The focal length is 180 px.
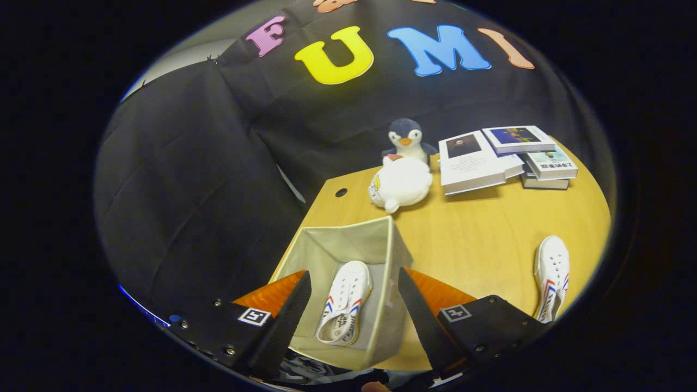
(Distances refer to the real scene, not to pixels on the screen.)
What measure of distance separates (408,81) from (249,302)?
0.813m

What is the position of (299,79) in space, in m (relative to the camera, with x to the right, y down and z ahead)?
(-0.257, -0.670, 0.617)

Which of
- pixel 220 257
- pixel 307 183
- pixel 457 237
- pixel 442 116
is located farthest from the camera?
pixel 307 183

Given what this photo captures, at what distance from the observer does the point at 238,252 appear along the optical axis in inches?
31.74

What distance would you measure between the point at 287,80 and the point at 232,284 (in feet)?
4.091

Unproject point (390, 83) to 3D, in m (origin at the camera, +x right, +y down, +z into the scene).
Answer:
(0.146, -0.551, 0.554)

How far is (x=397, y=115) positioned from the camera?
654 millimetres

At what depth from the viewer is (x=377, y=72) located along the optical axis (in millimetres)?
529

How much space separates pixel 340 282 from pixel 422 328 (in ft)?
0.979

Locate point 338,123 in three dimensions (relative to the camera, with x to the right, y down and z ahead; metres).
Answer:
(-0.069, -0.428, 0.761)

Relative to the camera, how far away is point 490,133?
0.422 metres

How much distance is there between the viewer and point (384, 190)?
485 millimetres

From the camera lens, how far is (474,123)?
55.0cm

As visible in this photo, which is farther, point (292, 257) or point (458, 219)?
point (458, 219)

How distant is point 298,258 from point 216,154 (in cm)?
85.0

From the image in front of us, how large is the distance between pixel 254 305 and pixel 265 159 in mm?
1079

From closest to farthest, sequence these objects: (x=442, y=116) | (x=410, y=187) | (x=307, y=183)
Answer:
(x=410, y=187)
(x=442, y=116)
(x=307, y=183)

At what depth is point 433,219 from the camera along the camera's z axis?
0.426 m

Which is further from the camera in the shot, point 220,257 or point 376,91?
point 220,257

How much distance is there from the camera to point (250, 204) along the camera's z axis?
35.62 inches

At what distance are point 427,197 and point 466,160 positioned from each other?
0.561ft

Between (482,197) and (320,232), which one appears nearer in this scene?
(320,232)

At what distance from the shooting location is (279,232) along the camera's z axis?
105.1 centimetres
